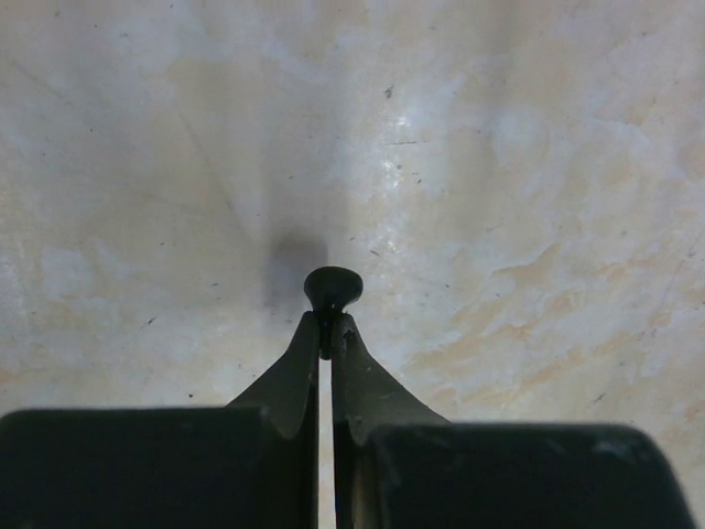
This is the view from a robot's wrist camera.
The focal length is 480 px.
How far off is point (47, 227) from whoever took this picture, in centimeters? ~12.8 centimeters
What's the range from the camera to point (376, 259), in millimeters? ~164 millimeters
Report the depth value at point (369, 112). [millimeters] ~143 millimeters
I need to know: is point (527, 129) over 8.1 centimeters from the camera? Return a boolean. True
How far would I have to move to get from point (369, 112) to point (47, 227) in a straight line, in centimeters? ~9.8 centimeters
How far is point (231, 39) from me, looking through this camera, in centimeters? ~12.3 centimeters
